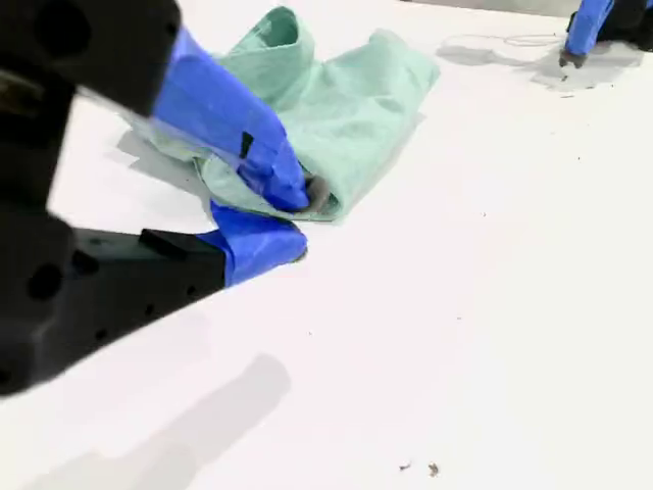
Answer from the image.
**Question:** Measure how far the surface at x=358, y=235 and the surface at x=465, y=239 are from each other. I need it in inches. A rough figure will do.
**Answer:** 2 in

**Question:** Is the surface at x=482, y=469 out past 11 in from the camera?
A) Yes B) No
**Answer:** B) No

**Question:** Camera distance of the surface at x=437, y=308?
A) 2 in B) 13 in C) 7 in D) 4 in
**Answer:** C) 7 in

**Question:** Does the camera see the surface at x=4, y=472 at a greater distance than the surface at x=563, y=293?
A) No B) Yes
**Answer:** A) No

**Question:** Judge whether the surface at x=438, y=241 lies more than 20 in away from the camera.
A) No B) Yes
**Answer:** A) No

